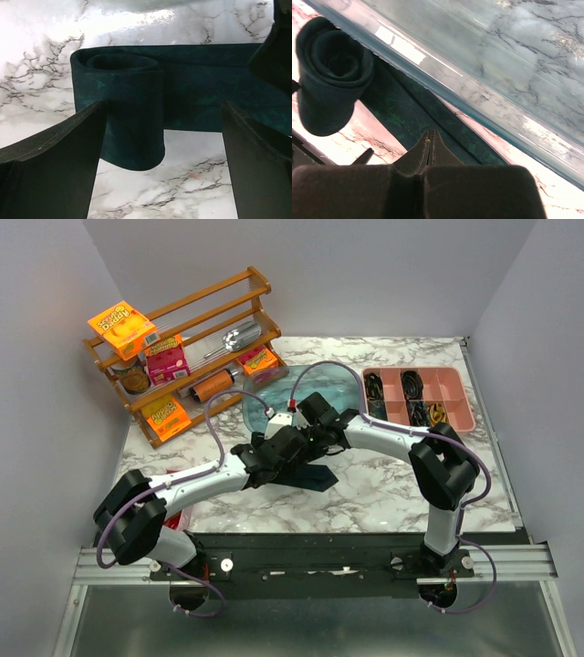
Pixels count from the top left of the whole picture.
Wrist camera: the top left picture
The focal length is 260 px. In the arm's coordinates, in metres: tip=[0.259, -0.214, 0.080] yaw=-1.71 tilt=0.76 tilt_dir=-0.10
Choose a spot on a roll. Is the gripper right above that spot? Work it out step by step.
Roll: pixel (124, 111)
Going straight down, the gripper lands at: (164, 101)
Gap right in the picture ≈ -0.022 m
Gap up in the picture ≈ -0.003 m
Picture right, in the arm's axes = (cos(yaw), sin(yaw)) = (cos(-1.71), sin(-1.71)) = (-0.139, -0.990)
Picture up, in the arm's axes = (-sin(yaw), cos(yaw)) = (0.990, -0.139)
Move = gap right * picture right + gap up * picture up = -0.022 * (-0.139, -0.990) + (-0.003) * (0.990, -0.139) = (0.000, 0.022) m
New position = tip + move = (0.259, -0.214) + (0.000, 0.022) = (0.259, -0.192) m
Distance to move = sqrt(0.000^2 + 0.022^2) = 0.022 m
Lined up (within 0.02 m)? 0.022 >= 0.02, so no
